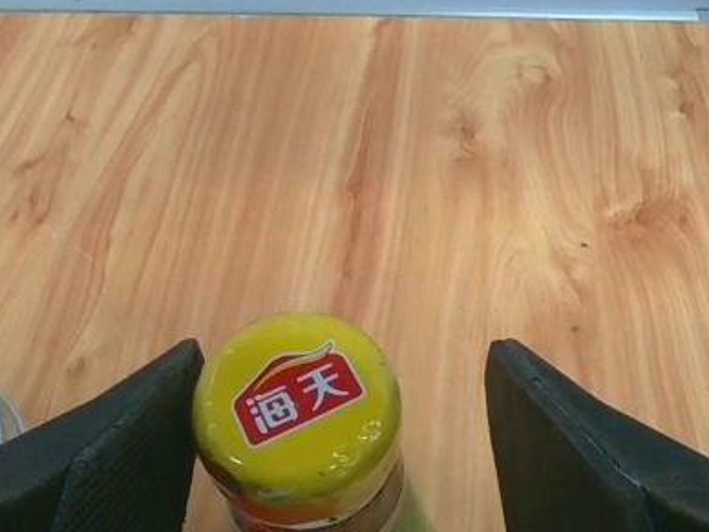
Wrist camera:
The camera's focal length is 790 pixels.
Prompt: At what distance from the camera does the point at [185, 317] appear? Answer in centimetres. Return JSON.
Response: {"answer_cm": 36.4}

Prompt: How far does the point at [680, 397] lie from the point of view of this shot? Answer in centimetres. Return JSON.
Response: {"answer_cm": 32.5}

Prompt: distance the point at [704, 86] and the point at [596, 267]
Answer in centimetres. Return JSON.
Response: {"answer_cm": 14.8}

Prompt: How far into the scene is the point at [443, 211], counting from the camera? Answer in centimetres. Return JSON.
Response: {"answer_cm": 39.4}

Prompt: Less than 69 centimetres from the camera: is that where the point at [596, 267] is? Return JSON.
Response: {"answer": true}

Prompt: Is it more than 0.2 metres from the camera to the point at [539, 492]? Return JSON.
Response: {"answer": false}

